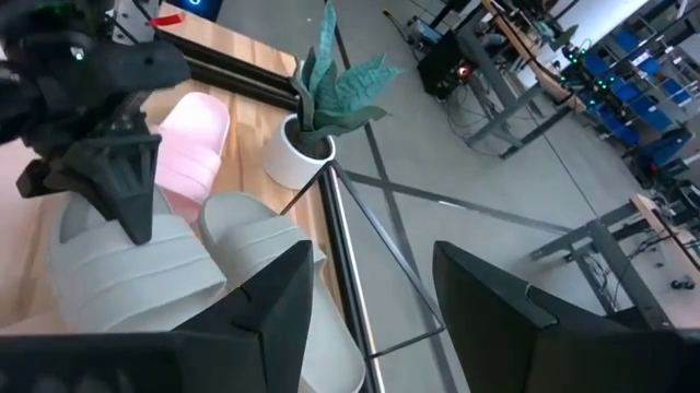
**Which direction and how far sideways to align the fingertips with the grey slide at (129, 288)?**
Left by 6.2 inches.

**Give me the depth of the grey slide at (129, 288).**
9.4 inches.

